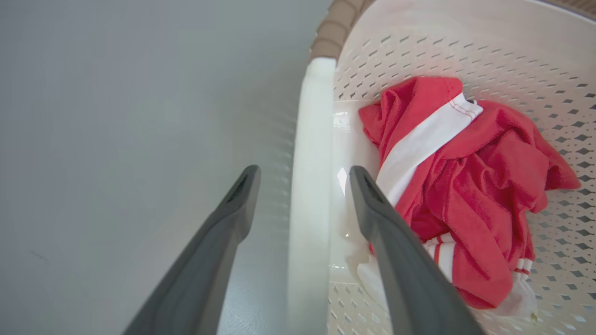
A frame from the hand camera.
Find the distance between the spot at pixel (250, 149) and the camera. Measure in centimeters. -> Close to 21.1cm.
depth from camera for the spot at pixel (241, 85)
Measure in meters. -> It's about 0.211m away.
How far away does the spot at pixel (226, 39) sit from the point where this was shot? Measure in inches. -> The depth is 8.2in.
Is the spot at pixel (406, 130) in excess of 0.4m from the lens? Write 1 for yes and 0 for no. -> 0
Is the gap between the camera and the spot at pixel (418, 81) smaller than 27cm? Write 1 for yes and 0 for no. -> 1
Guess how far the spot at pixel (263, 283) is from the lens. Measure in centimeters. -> 21.3cm.
